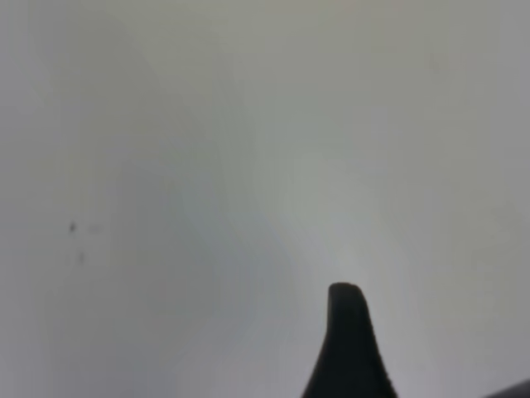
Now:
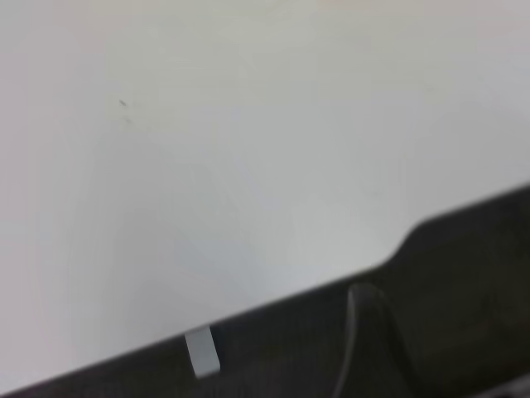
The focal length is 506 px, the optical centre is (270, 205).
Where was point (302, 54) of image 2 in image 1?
[330, 160]
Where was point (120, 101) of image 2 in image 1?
[75, 226]
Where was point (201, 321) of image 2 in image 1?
out of view
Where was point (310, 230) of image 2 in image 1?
out of view
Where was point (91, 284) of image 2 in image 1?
out of view
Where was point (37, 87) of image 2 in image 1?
out of view
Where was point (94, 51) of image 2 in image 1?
[33, 146]
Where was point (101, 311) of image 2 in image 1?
out of view
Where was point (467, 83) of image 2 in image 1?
out of view
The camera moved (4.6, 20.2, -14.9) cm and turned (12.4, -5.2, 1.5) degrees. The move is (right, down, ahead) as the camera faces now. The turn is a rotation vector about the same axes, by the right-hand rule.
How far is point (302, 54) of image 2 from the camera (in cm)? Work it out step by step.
Same point in image 1: (330, 160)
Lens distortion: small
With the camera's turn undone = (330, 160) rotated by (-12.4, 5.2, -1.5) degrees = (378, 268)
Parallax in y = 268 - 54 = 214 px
Pixels from centre = 268 - 205 = 63 px
Depth = (focal length * move down - pixels from centre * move ahead) / parallax = (506 * 20.2 - 63 * (-14.9)) / 214 = (10221.2 - (-938.7)) / 214 = 11159.9 / 214 = 52.1 cm
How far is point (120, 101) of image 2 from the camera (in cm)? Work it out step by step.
Same point in image 1: (75, 226)
Lens distortion: small
With the camera's turn undone = (75, 226) rotated by (-12.4, 5.2, -1.5) degrees = (123, 341)
Parallax in y = 341 - 101 = 240 px
Pixels from centre = 341 - 205 = 136 px
Depth = (focal length * move down - pixels from centre * move ahead) / parallax = (506 * 20.2 - 136 * (-14.9)) / 240 = (10221.2 - (-2026.4)) / 240 = 12247.6 / 240 = 51.0 cm
